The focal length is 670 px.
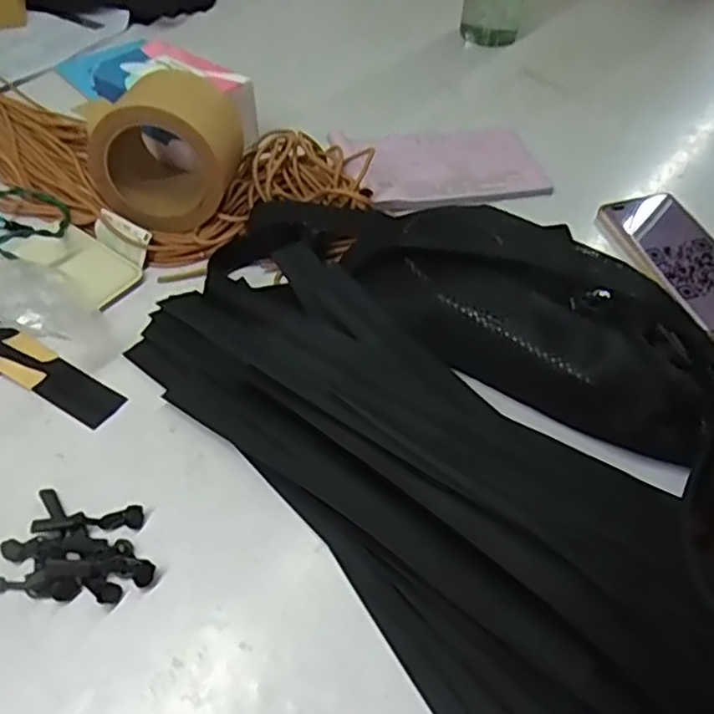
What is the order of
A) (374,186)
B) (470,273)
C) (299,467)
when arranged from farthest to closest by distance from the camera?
(374,186) → (470,273) → (299,467)

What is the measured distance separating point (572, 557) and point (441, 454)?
96mm

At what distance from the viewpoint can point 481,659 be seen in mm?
346

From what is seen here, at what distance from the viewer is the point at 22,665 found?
34.3cm

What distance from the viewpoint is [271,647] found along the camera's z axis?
0.36m

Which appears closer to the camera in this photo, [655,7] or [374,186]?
[374,186]

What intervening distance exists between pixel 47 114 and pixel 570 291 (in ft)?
1.77

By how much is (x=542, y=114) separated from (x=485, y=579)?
21.69 inches

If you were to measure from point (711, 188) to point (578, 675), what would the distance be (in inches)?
32.13

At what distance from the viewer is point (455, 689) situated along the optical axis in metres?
0.34

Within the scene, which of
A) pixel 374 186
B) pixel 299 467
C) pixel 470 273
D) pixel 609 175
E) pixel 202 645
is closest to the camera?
pixel 202 645

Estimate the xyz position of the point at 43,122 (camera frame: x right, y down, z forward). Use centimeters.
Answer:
(-30.6, -22.9, 65.2)

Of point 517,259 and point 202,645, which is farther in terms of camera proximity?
point 517,259

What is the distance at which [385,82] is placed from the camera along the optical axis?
0.80 m

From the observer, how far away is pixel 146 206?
0.55 meters

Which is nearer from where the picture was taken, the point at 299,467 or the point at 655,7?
the point at 299,467

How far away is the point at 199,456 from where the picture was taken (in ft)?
1.40

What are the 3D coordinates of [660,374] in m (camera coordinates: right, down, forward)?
(0.185, 0.011, 0.409)

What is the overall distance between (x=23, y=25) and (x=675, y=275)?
2.503 feet

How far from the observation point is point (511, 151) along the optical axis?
639mm

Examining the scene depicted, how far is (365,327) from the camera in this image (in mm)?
477

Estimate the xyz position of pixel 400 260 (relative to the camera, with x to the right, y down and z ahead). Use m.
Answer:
(0.032, -0.071, 0.495)

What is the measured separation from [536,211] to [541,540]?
1.110ft
